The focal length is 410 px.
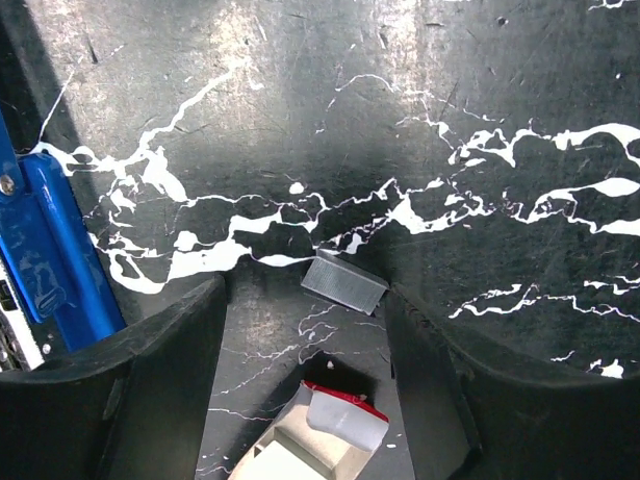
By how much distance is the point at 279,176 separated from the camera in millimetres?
137

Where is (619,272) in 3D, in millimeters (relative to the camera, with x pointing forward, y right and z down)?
(154, 112, 12)

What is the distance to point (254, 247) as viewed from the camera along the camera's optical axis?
0.145 metres

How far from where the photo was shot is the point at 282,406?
168mm

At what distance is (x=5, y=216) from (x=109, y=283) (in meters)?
0.043

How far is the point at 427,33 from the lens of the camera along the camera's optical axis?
0.124 metres

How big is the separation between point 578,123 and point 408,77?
5.9 cm

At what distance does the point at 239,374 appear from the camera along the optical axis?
0.162m

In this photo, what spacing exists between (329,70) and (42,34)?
88 millimetres

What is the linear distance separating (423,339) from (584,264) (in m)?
0.092

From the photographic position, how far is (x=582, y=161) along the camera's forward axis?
0.457 ft

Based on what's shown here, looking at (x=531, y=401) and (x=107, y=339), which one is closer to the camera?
(x=531, y=401)

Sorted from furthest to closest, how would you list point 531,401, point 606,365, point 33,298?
1. point 606,365
2. point 33,298
3. point 531,401

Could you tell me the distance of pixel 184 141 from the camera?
0.131 m

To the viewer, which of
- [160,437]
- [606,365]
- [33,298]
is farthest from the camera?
[606,365]

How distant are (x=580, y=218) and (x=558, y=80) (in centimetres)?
4.9

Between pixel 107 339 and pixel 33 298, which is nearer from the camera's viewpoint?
pixel 107 339

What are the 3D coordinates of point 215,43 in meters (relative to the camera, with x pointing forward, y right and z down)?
(0.122, -0.032, -0.060)

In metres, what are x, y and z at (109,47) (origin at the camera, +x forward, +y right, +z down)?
(0.121, -0.064, -0.059)

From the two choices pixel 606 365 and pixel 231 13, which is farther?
pixel 606 365

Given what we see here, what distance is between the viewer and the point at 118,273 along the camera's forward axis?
0.479ft

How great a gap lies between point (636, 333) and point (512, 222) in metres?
0.074

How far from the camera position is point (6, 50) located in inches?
4.73
